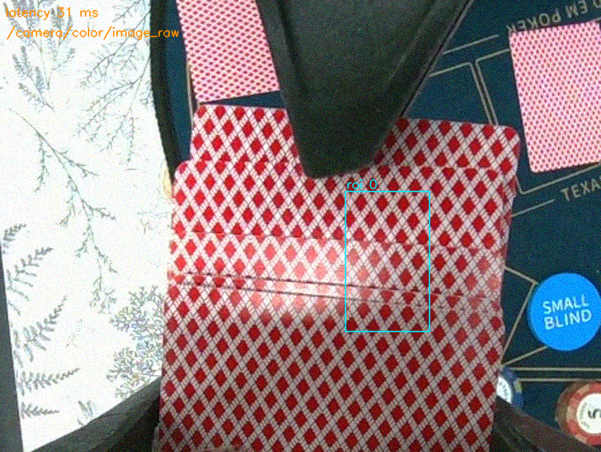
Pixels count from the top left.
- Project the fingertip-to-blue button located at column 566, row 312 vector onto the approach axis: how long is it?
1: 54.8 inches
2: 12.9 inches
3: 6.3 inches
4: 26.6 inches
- 3
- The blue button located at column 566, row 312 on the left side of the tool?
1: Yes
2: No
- 2
